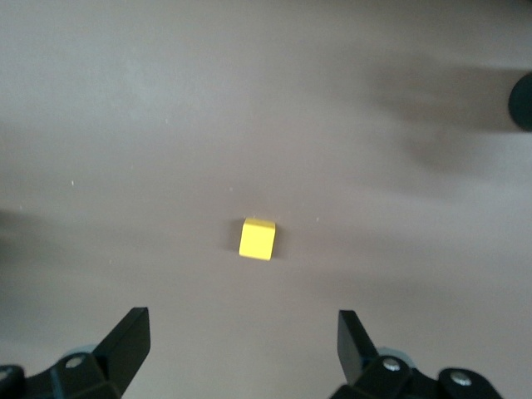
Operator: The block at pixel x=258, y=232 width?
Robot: 4.8 centimeters
